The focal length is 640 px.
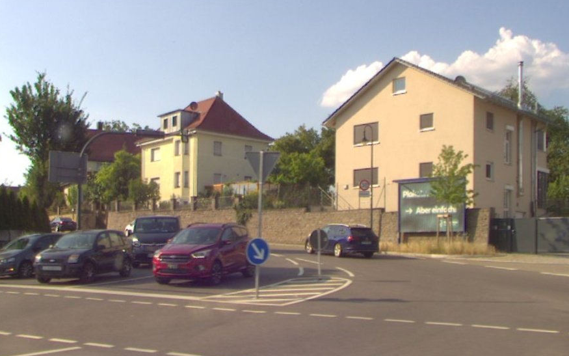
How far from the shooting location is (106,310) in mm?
11955

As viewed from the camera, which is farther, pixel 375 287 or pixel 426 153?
pixel 426 153

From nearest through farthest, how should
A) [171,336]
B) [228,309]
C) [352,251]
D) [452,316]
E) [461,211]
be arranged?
1. [171,336]
2. [452,316]
3. [228,309]
4. [352,251]
5. [461,211]

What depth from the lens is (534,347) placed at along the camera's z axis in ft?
28.6

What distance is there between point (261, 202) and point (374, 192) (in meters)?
9.87

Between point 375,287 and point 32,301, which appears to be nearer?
point 32,301

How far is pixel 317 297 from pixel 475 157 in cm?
2593

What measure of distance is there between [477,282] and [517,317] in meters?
7.22

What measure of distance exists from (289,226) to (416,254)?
1364 centimetres

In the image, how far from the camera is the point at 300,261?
26848 millimetres

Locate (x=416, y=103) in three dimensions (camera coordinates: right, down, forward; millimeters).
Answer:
(7937, -4297, 40890)

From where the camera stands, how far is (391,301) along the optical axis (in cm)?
1402

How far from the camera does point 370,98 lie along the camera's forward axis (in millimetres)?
43132

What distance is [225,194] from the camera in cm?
4976

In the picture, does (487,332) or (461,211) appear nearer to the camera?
(487,332)

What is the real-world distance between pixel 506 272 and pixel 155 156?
145 ft

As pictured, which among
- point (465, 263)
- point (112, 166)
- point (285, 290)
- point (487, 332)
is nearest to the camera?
point (487, 332)

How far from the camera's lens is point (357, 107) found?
4373cm

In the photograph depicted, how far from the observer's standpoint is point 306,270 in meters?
22.5

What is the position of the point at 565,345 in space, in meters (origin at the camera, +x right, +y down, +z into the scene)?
(3.71, 2.16, 8.87)

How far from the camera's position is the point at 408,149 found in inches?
1612

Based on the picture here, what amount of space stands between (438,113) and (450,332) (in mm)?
31320

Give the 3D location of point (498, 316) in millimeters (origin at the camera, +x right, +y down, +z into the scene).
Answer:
(3661, 2322, 11431)
